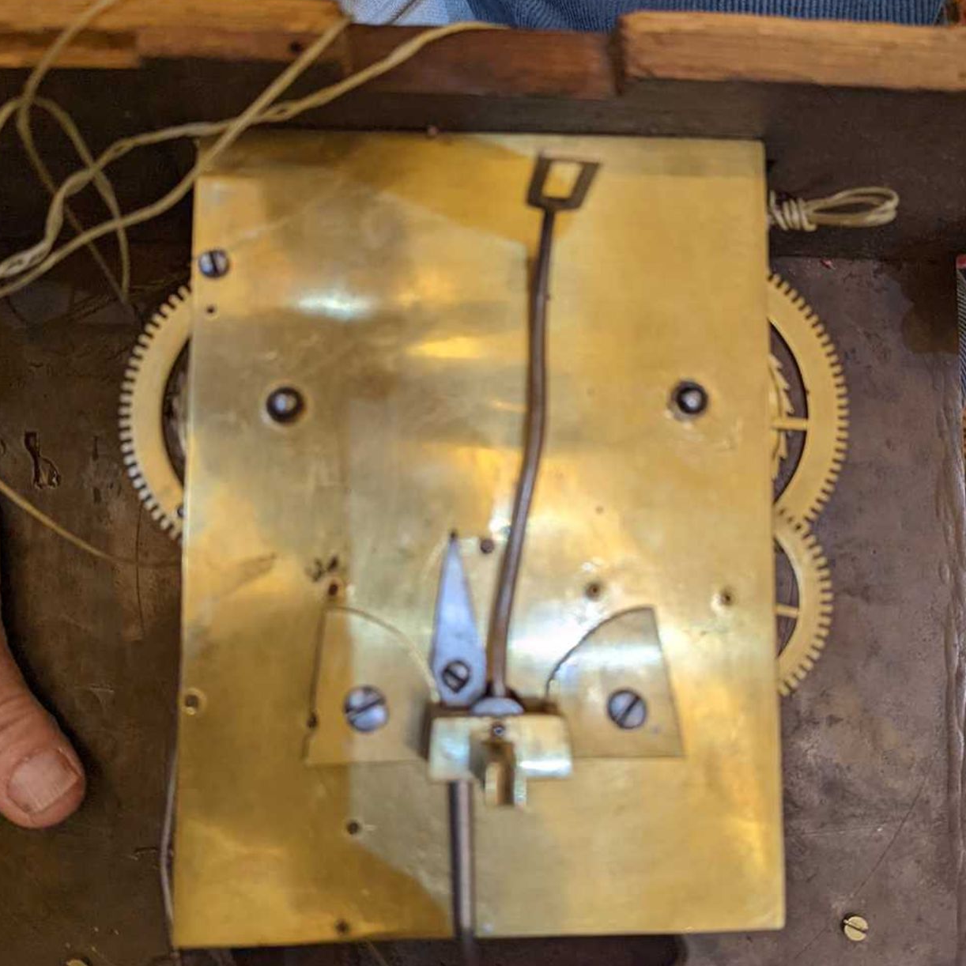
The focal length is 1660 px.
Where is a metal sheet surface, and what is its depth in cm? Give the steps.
Pixel: (442, 462)
Opposite edges: (448, 930), (490, 140)
Span in pixels = √((490 - 448)² + (930 - 140)²) = 791 px
Real span ≈ 16.8 cm
Depth = focal length × real span / span in pixels = 1660 × 16.8 / 791 = 35.3 cm
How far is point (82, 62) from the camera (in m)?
0.323
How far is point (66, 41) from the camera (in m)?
0.319
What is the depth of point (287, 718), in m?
0.348
